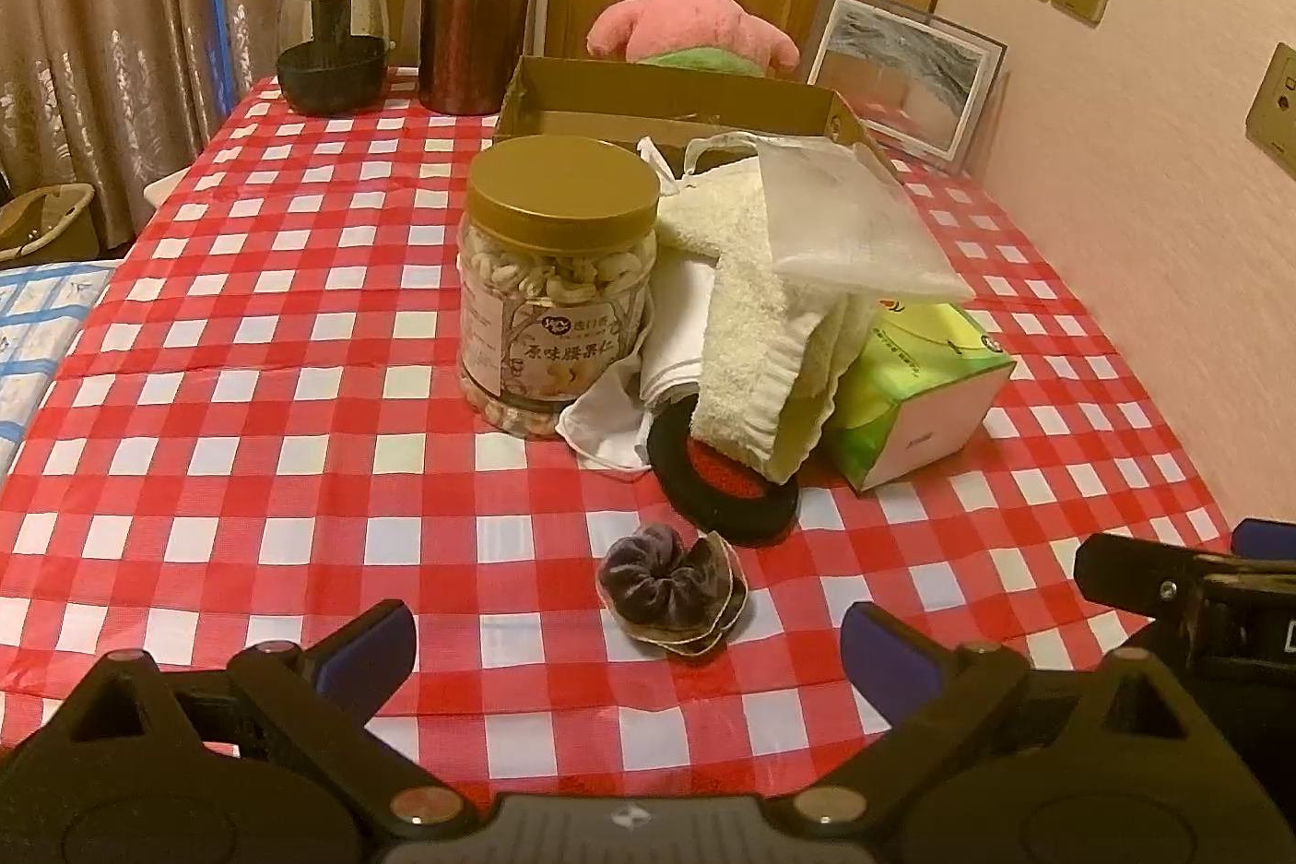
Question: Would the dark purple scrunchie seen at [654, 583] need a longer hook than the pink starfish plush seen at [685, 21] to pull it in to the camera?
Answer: no

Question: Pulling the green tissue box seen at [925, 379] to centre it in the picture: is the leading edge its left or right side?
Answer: left

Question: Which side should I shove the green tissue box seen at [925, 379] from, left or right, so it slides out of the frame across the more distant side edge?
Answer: right

